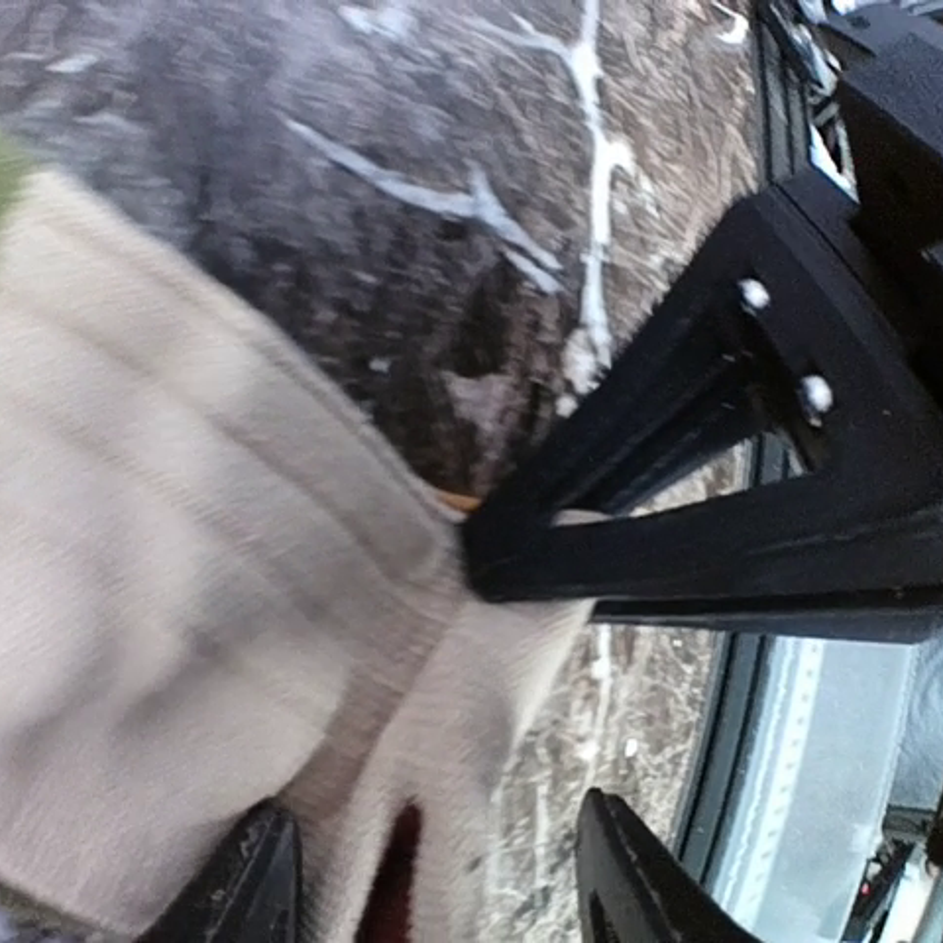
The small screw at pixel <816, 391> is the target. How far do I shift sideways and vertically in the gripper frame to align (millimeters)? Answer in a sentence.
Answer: To line the gripper up with the small screw at pixel <816, 391> in its own frame, it should move 49 mm right and 62 mm up.
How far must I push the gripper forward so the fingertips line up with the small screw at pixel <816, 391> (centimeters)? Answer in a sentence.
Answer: The fingertips would draw level with the small screw at pixel <816, 391> after a forward move of 1.4 cm.
